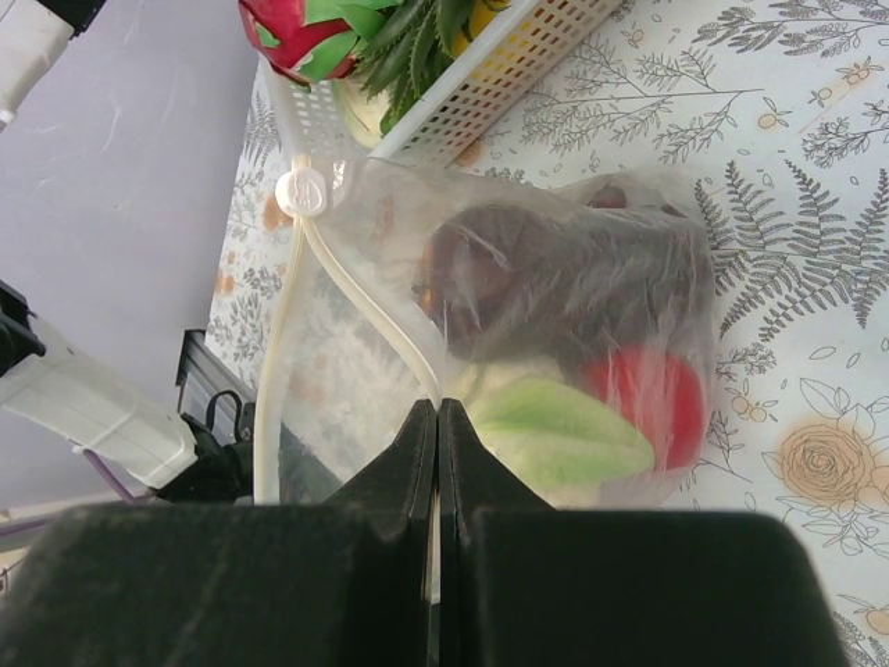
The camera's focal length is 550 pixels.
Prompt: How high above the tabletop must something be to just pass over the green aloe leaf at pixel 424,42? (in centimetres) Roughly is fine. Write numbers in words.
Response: Thirteen centimetres.

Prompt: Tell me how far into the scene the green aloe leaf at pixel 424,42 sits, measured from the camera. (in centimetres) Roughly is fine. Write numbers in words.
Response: Thirty-one centimetres.

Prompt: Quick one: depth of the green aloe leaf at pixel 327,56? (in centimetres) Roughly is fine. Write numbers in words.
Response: Thirty-seven centimetres.

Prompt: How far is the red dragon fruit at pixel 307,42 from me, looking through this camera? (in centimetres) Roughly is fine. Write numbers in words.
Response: Thirty-six centimetres.

